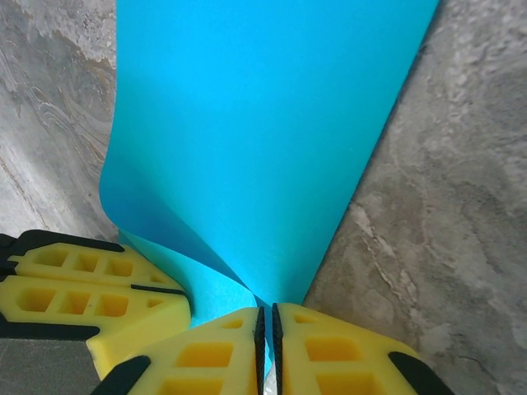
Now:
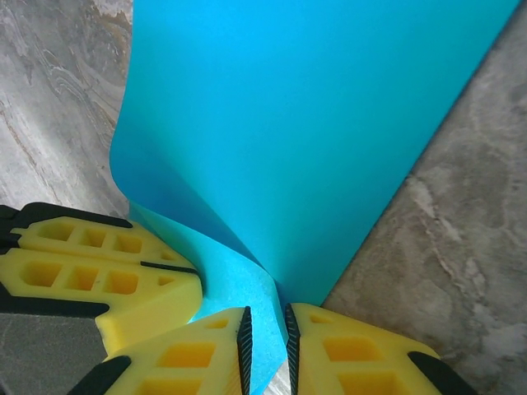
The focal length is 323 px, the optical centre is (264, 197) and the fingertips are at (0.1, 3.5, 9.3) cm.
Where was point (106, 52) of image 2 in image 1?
[92, 91]
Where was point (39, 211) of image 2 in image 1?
[35, 238]
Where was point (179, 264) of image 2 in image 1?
[168, 286]
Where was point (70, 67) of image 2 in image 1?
[58, 103]
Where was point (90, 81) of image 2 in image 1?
[77, 116]
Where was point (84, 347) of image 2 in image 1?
[76, 369]
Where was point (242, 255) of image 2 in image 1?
[224, 275]
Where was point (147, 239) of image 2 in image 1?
[138, 263]
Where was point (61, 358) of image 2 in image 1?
[54, 379]
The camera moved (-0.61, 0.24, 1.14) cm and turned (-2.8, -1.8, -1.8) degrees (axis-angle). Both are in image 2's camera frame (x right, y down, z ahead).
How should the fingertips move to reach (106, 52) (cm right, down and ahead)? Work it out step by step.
Same point in image 1: (92, 91)
Lens distortion: small
Without the rotation = (92, 91) rotated by (2.8, 1.8, 1.8) degrees = (106, 70)
Parallax in y = 70 - 52 = 18 px
Pixels from centre = 70 - 197 = -127 px
Depth = (focal length * move down - pixels from centre * move ahead) / parallax = (323 * 0.24 - (-127) * 1.14) / 18 = (77.52 - (-144.78)) / 18 = 222.3 / 18 = 12.4 cm
Right of the camera = (x - centre x) * depth / focal length = (106 - 264) * 12.4 / 323 = -6.1 cm
Down from the camera = (y - centre y) * depth / focal length = (52 - 197) * 12.4 / 323 = -5.6 cm
Offset = (right, down, depth) - fingertips = (-6.1, -5.6, 12.4) - (0.1, 3.5, 9.3) = (-6.2, -9.1, 3.1) cm
If I closed now, would that point be between the fingertips? no
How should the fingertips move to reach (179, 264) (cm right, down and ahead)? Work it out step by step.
Same point in image 1: (168, 286)
Lens distortion: small
Without the rotation = (168, 286) rotated by (2.8, 1.8, 1.8) degrees = (178, 266)
Parallax in y = 266 - 264 = 2 px, too small to triangulate
Depth ≈ 12.3 cm
Right of the camera = (x - centre x) * depth / focal length = (179 - 264) * 12.3 / 323 = -3.2 cm
Down from the camera = (y - centre y) * depth / focal length = (264 - 197) * 12.3 / 323 = 2.6 cm
Offset = (right, down, depth) - fingertips = (-3.2, 2.6, 12.3) - (0.1, 3.5, 9.3) = (-3.3, -0.9, 3.0) cm
If I closed now, would that point be between the fingertips? no
